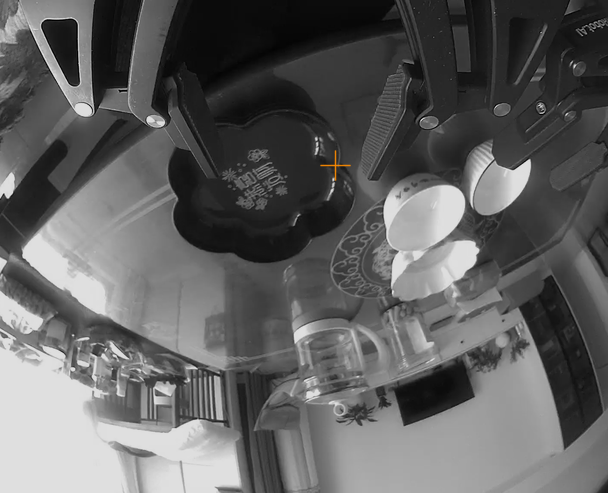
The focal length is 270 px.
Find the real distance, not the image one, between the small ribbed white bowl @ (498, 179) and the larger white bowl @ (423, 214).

Estimated: 13.3cm.

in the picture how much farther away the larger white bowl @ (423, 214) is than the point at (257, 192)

Roughly 6.5cm.

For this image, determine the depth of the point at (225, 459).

Close to 179.0cm.

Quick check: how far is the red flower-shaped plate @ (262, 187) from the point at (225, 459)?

They're about 263.6cm apart.

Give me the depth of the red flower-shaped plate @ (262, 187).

26.5cm or so.

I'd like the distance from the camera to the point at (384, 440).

Roughly 220.0cm.

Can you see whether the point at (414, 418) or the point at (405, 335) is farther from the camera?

It's the point at (414, 418).

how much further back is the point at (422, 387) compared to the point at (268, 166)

Around 215.1cm deeper.

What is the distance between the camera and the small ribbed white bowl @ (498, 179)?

29.7cm from the camera.

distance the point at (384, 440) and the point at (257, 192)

Looks like 303.9cm.

